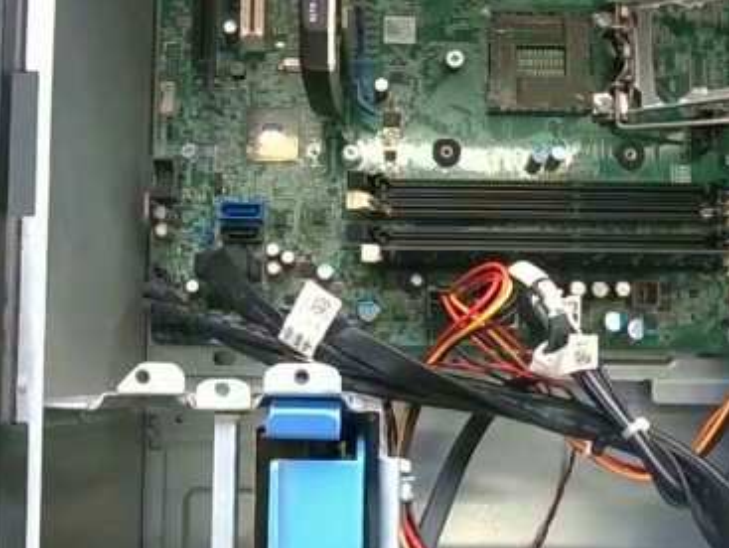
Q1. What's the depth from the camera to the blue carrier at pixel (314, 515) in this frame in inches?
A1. 6.8 inches

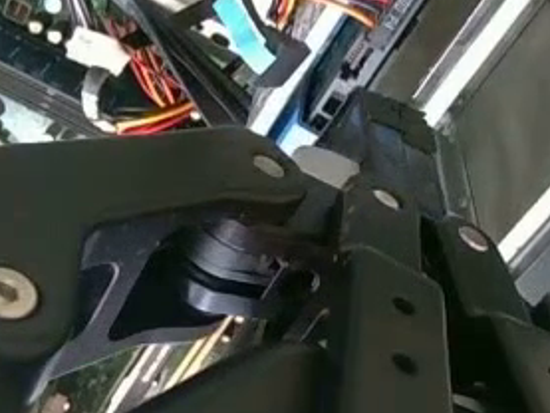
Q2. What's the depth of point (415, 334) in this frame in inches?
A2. 3.4 inches

